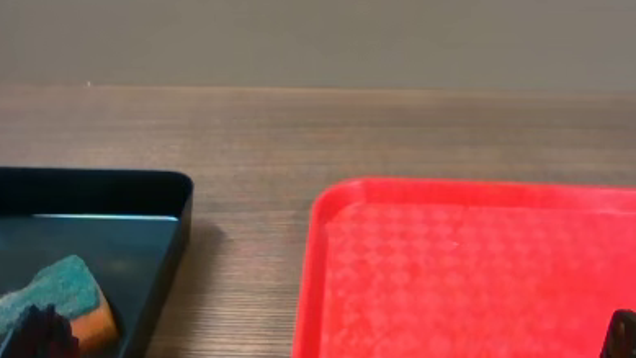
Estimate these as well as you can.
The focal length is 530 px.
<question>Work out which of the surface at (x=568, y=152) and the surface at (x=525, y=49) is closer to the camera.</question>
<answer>the surface at (x=568, y=152)</answer>
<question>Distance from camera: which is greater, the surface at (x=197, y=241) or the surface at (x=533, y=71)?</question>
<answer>the surface at (x=533, y=71)</answer>
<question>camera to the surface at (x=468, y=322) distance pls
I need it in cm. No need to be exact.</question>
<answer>32 centimetres</answer>
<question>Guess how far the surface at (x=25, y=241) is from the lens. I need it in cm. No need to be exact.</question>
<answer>38 centimetres</answer>
